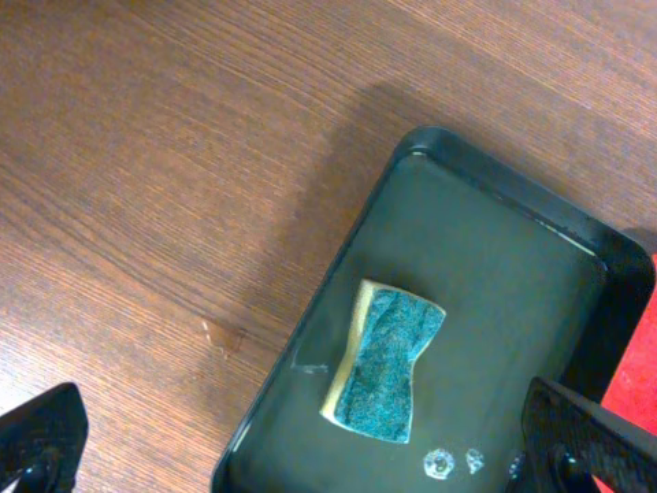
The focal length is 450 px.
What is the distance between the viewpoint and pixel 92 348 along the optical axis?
0.285m

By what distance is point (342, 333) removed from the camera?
0.301 m

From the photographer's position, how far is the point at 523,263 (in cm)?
32.0

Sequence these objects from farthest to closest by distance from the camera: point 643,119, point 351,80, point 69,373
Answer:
point 643,119 → point 351,80 → point 69,373

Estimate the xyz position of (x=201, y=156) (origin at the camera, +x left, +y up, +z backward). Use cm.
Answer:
(8.9, 6.3, -30.6)

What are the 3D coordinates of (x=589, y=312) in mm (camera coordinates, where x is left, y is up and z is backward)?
(-184, -47, -321)

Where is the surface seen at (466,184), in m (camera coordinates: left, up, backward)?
(-0.097, 0.044, -0.321)

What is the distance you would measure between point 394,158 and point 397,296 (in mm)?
90

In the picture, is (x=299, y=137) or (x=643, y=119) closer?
(x=299, y=137)

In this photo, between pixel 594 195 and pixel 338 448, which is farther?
pixel 594 195

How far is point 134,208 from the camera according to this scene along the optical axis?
0.298m

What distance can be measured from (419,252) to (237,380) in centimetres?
15.1

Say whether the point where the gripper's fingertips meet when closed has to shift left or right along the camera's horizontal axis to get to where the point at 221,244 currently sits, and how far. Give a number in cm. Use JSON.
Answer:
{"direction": "left", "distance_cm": 6.9}

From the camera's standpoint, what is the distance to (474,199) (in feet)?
1.054

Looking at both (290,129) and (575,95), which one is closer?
(290,129)

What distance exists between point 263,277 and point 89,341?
122mm

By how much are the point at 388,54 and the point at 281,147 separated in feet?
0.350

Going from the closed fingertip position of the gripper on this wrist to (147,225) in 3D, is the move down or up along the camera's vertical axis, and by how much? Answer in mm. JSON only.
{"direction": "up", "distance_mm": 48}

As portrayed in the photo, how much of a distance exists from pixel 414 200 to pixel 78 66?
25.4 centimetres

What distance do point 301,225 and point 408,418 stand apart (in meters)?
0.143

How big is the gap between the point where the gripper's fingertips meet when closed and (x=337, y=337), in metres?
0.207

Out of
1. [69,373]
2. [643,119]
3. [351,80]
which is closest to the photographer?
[69,373]

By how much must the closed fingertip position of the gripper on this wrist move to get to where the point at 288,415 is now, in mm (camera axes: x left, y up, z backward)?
(22, -78, -197)

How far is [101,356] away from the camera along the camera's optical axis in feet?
0.937

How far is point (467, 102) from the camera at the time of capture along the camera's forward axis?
0.333 meters

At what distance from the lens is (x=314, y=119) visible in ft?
1.045

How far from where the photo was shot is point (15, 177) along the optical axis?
29.0cm
